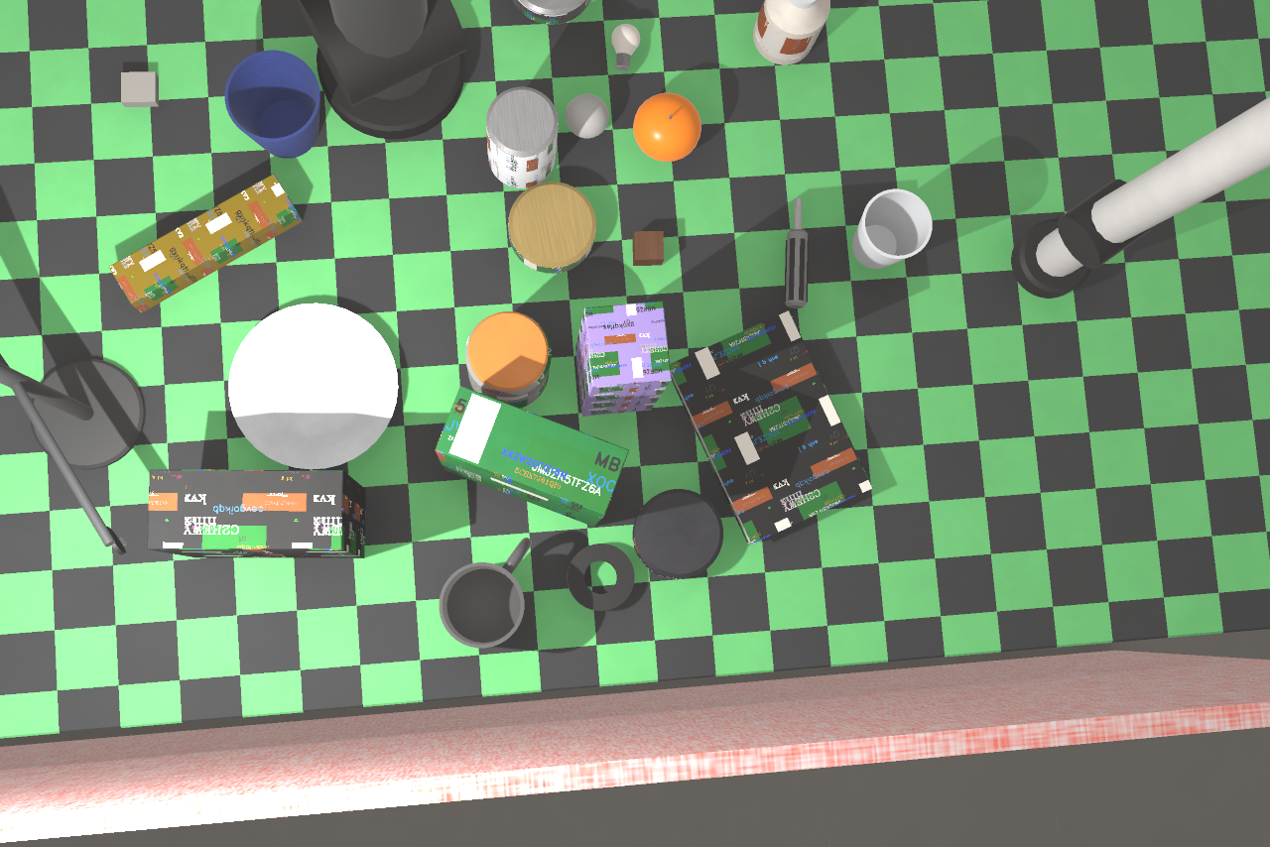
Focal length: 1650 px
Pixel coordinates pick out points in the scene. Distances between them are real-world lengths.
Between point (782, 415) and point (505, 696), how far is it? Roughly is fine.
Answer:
0.9 meters
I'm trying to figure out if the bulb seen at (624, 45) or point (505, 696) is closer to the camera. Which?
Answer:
the bulb seen at (624, 45)
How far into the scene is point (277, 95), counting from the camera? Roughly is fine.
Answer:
1.6 meters
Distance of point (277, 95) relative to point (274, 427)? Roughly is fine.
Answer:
0.3 meters
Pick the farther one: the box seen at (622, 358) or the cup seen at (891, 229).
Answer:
the cup
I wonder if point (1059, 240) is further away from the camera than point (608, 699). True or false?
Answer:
false
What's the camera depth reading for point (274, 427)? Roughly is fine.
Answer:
1.6 meters
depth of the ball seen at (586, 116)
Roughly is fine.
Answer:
1.6 meters
